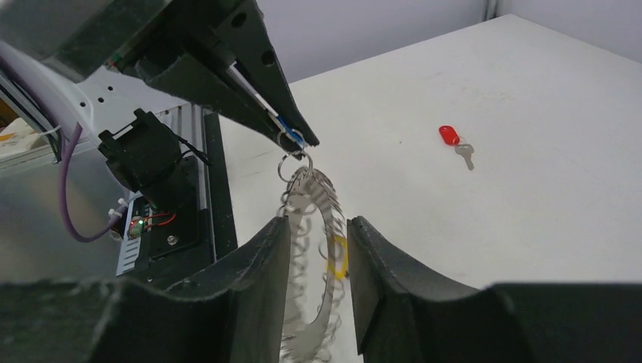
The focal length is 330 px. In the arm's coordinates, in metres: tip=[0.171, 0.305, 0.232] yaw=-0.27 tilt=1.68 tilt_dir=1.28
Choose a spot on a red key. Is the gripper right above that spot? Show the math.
Red key: at (447, 131)
Spot straight below the gripper: below the picture
Gap right in the picture: about 0.154 m
Gap up in the picture: about 0.318 m
Picture right, in the arm's axes = (cos(yaw), sin(yaw)) = (cos(-0.27), sin(-0.27)) = (0.964, -0.267)
Picture up, in the arm's axes = (-sin(yaw), cos(yaw)) = (0.267, 0.964)
Move = gap right * picture right + gap up * picture up = 0.154 * (0.964, -0.267) + 0.318 * (0.267, 0.964) = (0.233, 0.265) m
Goal = tip + move = (0.171, 0.305) + (0.233, 0.265) = (0.404, 0.570) m
Length of the move = sqrt(0.233^2 + 0.265^2) = 0.353 m
Lined up (within 0.02 m)? 0.353 >= 0.02, so no
